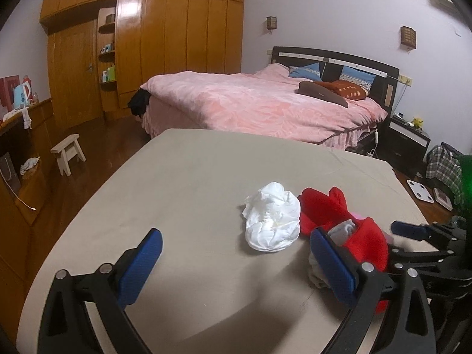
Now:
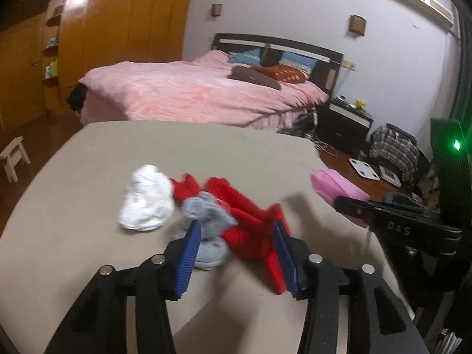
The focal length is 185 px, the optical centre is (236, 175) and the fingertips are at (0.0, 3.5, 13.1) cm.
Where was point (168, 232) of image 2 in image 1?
[303, 255]
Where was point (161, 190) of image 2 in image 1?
[294, 210]
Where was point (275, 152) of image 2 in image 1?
[367, 175]
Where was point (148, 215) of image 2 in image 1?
[284, 237]
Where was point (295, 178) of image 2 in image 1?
[388, 202]
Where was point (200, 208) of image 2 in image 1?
[352, 232]
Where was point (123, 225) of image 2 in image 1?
[254, 246]
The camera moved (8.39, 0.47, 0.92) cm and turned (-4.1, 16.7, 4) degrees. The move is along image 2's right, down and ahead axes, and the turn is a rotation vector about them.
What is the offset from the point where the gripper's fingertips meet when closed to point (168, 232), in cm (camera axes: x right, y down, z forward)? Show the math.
Match in image 1: (303, 255)
Lens distortion: too large to triangulate
Estimated depth ~ 17.7 cm
Right of the camera ~ -7.0 cm
Down from the camera ~ 5.8 cm
Offset = (right, down, depth) - fingertips = (-7.0, 5.8, 17.7) - (0.0, 3.5, 13.1) = (-7.0, 2.3, 4.6) cm
Between the fingers? no
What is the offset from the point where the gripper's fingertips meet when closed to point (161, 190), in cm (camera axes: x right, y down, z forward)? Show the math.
Match in image 1: (294, 210)
Lens distortion: too large to triangulate
Estimated depth ~ 17.9 cm
Right of the camera ~ -7.6 cm
Down from the camera ~ 1.5 cm
Offset = (right, down, depth) - fingertips = (-7.6, 1.5, 17.9) - (0.0, 3.5, 13.1) = (-7.6, -2.0, 4.8) cm
Between the fingers? no
